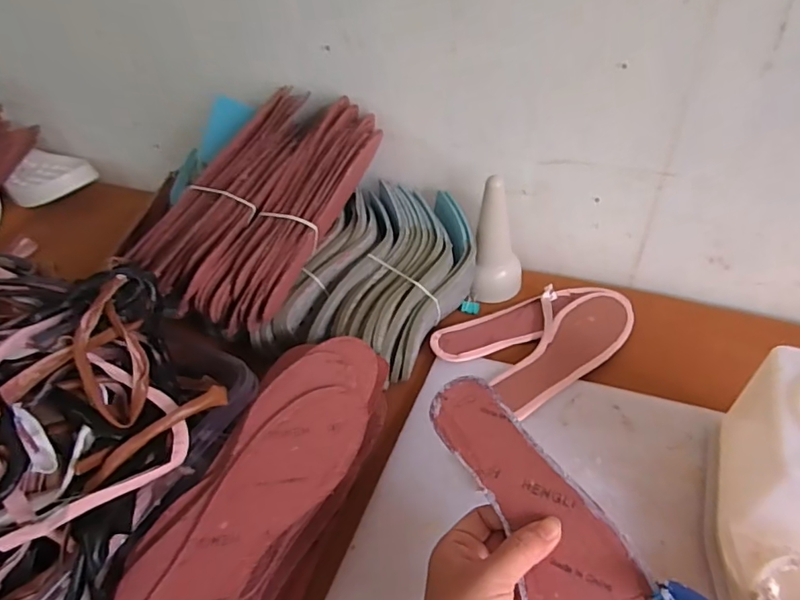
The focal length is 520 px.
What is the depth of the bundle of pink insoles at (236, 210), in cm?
53.3
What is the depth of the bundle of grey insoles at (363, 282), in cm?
54.8
